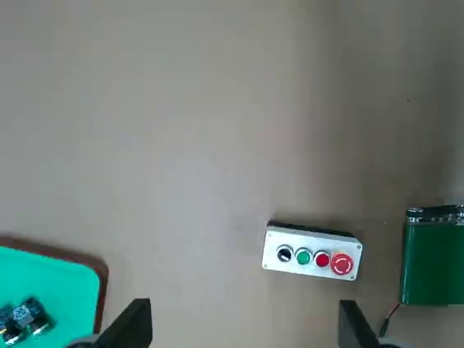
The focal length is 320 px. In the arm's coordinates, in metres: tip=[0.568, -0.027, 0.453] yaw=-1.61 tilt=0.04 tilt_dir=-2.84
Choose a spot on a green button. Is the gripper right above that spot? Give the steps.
Green button: at (304, 256)
Spot straight below the gripper: (260, 187)
Offset right in the image ~ 0.076 m
Offset up in the image ~ -0.111 m
Image right, in the arm's axes = (cos(yaw), sin(yaw)) = (cos(-1.61), sin(-1.61)) = (-0.039, -0.999)
Image up, in the arm's axes = (-sin(yaw), cos(yaw)) = (0.999, -0.039)
Move = offset right * image right + offset up * image up = 0.076 * (-0.039, -0.999) + (-0.111) * (0.999, -0.039) = (-0.114, -0.072) m
New position = tip + move = (0.568, -0.027) + (-0.114, -0.072) = (0.454, -0.099) m
Distance to move = sqrt((-0.114)**2 + (-0.072)**2) = 0.135 m
Lined up (within 0.02 m)? 0.135 >= 0.02, so no
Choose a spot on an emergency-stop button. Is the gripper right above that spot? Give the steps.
Emergency-stop button: at (342, 264)
Spot straight below the gripper: (260, 187)
Offset right in the image ~ 0.140 m
Offset up in the image ~ -0.124 m
Image right, in the arm's axes = (cos(yaw), sin(yaw)) = (cos(-1.61), sin(-1.61)) = (-0.039, -0.999)
Image up, in the arm's axes = (-sin(yaw), cos(yaw)) = (0.999, -0.039)
Move = offset right * image right + offset up * image up = 0.140 * (-0.039, -0.999) + (-0.124) * (0.999, -0.039) = (-0.129, -0.135) m
New position = tip + move = (0.568, -0.027) + (-0.129, -0.135) = (0.439, -0.162) m
Distance to move = sqrt((-0.129)**2 + (-0.135)**2) = 0.187 m
Lined up (within 0.02 m)? 0.187 >= 0.02, so no
